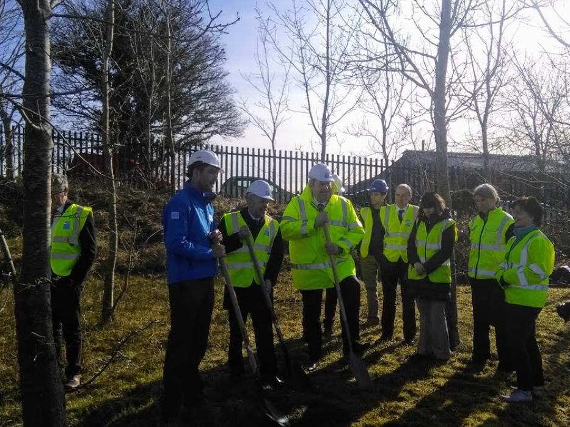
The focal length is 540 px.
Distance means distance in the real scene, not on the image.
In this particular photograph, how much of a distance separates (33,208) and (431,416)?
344 cm

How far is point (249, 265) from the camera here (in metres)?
5.11

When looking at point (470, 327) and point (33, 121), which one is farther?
point (470, 327)

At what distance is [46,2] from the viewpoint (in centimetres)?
321

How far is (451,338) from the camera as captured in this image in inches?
259

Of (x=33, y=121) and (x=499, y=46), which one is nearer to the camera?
(x=33, y=121)

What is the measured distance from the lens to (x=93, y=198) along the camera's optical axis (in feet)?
40.6

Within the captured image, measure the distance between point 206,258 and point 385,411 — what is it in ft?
6.61

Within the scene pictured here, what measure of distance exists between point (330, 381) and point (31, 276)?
300cm

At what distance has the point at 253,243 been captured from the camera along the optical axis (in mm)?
5209

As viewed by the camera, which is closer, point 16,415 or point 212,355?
point 16,415

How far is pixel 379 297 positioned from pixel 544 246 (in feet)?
16.5

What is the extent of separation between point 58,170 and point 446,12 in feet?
15.8

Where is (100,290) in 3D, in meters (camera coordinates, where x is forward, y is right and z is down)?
(9.21, -3.07, 1.29)

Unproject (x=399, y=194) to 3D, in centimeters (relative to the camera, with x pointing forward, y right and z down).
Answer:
(719, 154, -26)

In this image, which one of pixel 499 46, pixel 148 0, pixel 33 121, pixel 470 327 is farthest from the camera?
pixel 499 46

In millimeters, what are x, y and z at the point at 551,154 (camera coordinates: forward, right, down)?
(8528, 4296, -950)

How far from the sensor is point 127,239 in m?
11.4

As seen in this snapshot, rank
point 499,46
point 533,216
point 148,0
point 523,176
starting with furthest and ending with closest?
point 523,176, point 499,46, point 148,0, point 533,216

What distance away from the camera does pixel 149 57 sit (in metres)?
8.19

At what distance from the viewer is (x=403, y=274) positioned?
6.85 m

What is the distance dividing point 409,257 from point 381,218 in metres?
1.22

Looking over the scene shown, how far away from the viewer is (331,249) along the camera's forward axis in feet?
17.8
